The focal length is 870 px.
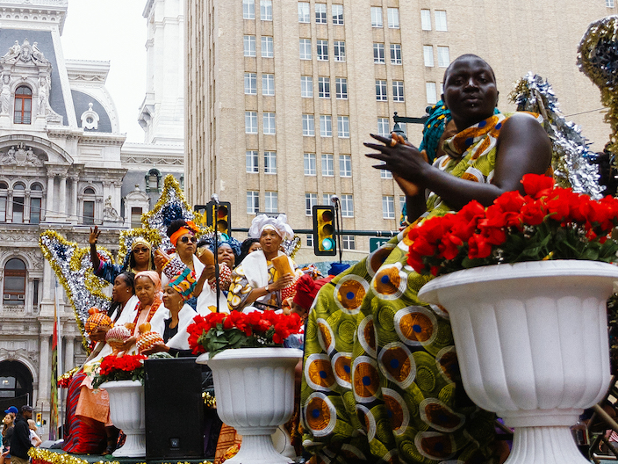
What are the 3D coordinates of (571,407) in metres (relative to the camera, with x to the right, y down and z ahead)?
(0.67, 0.45, 2.24)

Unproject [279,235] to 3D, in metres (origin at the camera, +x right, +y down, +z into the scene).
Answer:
(-0.24, 0.03, 7.10)

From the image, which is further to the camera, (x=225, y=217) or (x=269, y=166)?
(x=269, y=166)

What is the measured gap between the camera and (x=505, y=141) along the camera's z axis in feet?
9.49

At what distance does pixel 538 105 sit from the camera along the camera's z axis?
4.05 meters

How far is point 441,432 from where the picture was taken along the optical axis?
2697 millimetres

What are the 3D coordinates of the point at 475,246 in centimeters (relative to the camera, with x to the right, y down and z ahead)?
(43, 4, 224)

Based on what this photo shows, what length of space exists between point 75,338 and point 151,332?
51836mm

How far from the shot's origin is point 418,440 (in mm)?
2737

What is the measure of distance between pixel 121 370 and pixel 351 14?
47777mm

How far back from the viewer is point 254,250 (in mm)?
7738

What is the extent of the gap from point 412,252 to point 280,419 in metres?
2.02

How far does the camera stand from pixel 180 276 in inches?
314

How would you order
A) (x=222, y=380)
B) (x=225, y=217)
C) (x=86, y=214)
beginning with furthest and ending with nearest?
(x=86, y=214)
(x=225, y=217)
(x=222, y=380)

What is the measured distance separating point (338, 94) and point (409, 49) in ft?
17.1

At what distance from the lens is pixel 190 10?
199 feet

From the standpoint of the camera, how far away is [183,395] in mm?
5556

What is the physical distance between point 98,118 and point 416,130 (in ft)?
81.3

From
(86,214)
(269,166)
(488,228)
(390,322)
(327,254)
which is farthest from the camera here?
(86,214)

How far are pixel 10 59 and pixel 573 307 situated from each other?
2486 inches

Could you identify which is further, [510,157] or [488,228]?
[510,157]

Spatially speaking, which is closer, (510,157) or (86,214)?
(510,157)

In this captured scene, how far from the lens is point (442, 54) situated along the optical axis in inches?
2035
